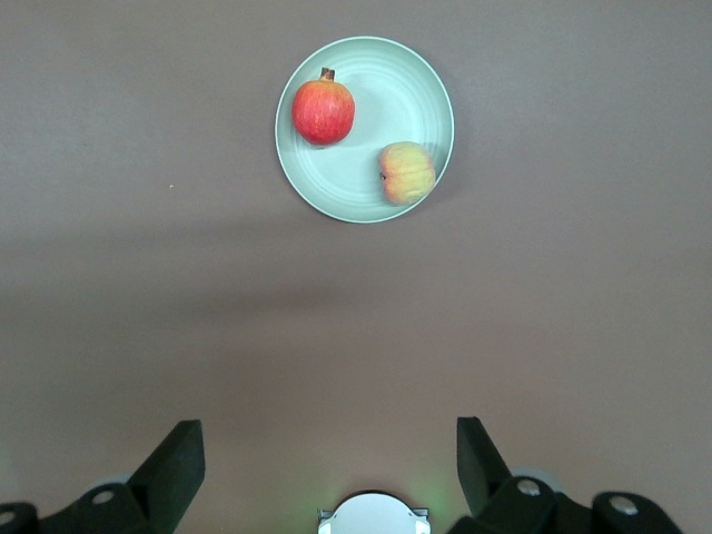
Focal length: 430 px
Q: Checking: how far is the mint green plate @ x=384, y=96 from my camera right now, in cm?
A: ~53.9 cm.
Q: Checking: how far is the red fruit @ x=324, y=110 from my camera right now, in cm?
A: ~46.5 cm.
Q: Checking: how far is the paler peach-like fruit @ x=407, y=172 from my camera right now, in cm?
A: ~50.8 cm.
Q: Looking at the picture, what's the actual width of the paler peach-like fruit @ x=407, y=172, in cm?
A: ~6.2 cm.
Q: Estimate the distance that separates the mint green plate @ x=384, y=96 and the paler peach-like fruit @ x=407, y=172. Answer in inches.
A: ~4.4 in.
